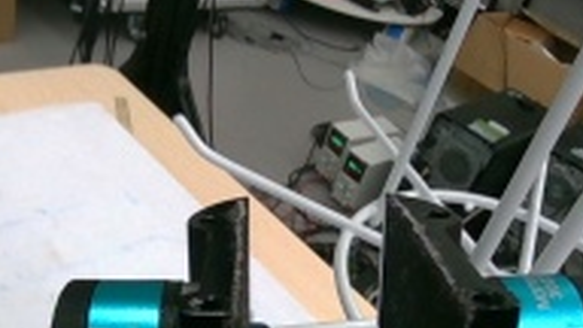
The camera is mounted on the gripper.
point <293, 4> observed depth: 3.2m.
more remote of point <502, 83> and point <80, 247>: Point <502, 83>.
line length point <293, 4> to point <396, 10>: 0.5m.
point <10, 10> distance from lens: 2.0m.
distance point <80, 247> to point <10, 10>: 1.8m.
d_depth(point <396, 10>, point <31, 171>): 2.6m.
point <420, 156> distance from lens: 1.7m.
